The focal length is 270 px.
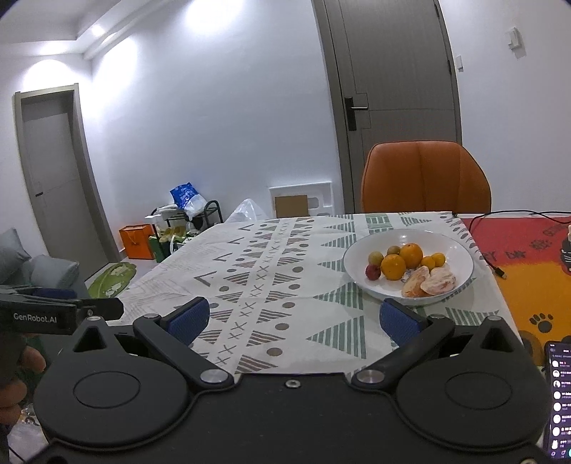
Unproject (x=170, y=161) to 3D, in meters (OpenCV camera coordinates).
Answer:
(-1.065, -0.644, 2.074)

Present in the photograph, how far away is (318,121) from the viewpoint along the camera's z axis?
5.570 feet

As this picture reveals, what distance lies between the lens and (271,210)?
202.3cm

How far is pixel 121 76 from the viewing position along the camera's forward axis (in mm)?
1805

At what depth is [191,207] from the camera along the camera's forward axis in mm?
1965

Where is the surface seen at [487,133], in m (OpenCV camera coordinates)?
(1.072, -0.564, 1.100)

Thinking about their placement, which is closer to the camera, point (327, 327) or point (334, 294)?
point (327, 327)

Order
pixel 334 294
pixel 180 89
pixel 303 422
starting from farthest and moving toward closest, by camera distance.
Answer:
pixel 180 89 → pixel 334 294 → pixel 303 422

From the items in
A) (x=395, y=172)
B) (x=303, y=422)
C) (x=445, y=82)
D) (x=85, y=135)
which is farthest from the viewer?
(x=85, y=135)

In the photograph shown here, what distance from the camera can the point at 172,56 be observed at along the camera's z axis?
1.664 m

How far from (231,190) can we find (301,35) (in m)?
1.305

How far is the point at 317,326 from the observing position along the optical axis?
1.096 ft

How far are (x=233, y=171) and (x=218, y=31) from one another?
3.791 feet

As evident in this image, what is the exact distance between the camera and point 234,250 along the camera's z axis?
0.583 m

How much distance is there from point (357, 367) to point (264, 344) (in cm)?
11.9

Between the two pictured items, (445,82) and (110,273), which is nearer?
(445,82)

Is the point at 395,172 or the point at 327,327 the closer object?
the point at 327,327

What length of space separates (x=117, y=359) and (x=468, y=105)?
1.848 m

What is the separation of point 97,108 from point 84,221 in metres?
1.202

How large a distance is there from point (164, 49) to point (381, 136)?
190.8cm

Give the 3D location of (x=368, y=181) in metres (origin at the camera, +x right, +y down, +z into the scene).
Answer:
(0.240, -0.173, 0.812)

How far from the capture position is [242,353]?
304 mm

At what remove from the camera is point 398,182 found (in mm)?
831
